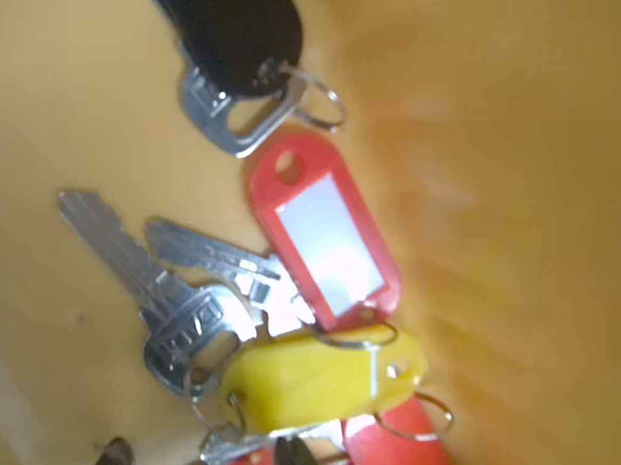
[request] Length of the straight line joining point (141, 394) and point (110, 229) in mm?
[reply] 38 millimeters.
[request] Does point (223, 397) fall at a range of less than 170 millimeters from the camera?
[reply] Yes.
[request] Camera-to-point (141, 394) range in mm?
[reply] 93 millimeters.
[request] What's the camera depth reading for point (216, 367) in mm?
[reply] 98 millimeters.
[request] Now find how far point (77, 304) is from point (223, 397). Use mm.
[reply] 40 millimeters.
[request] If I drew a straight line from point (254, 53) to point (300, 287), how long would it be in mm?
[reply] 49 millimeters.
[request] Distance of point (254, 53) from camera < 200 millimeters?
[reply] Yes.
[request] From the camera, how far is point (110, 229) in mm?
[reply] 82 millimeters.
